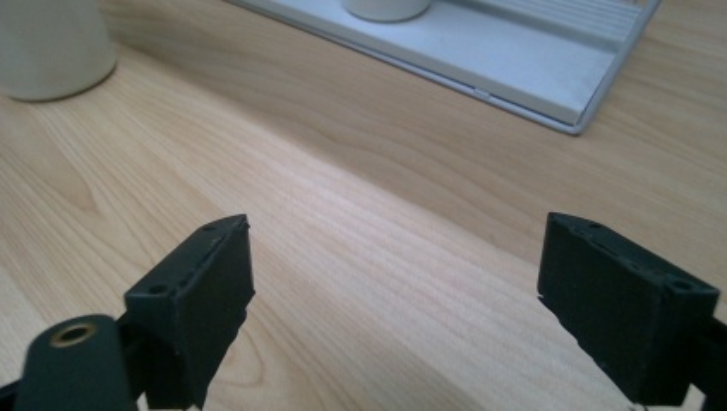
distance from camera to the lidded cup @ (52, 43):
21 cm
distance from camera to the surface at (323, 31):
27 cm
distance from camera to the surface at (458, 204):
18 cm
